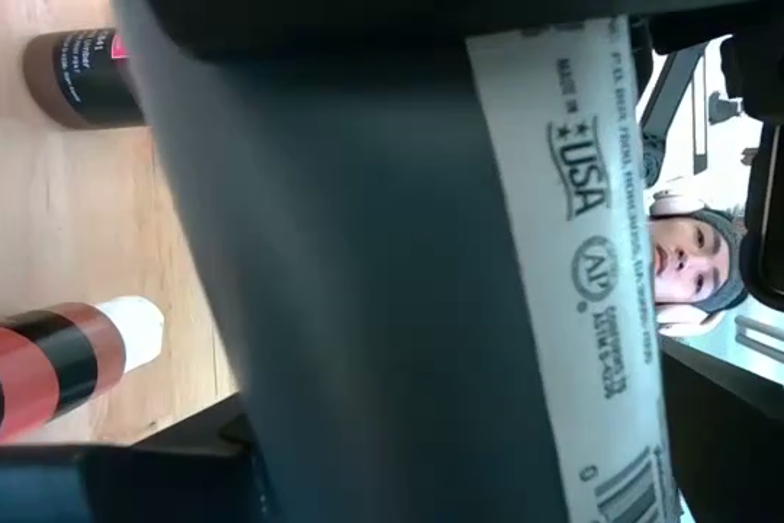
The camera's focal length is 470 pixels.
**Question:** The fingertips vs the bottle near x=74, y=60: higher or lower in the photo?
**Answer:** lower

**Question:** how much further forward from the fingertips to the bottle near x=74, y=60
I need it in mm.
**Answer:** 69 mm

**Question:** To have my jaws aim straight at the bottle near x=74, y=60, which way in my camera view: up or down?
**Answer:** up

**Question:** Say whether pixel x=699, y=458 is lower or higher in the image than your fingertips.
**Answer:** lower

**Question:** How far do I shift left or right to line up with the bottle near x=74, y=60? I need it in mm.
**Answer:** left: 137 mm

